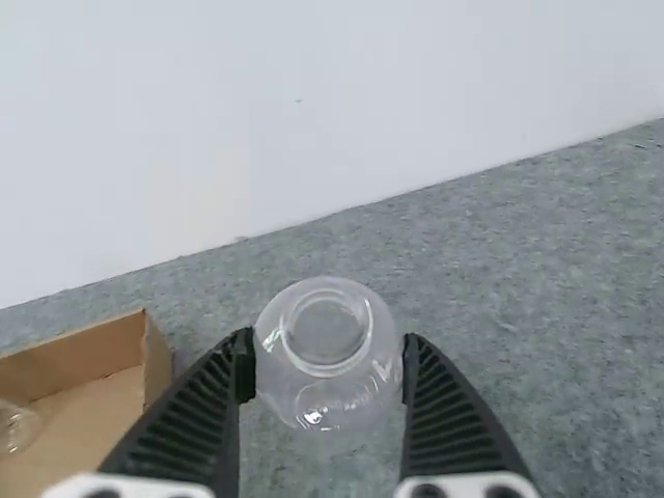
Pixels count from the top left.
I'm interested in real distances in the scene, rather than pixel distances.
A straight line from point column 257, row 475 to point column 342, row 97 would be 34.2 cm long.
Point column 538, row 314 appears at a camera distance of 36.0 cm.
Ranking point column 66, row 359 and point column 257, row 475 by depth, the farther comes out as point column 66, row 359.
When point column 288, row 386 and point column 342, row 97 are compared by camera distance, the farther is point column 342, row 97.
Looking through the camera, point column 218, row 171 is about 47.7 cm away.
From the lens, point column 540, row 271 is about 39.8 cm away.
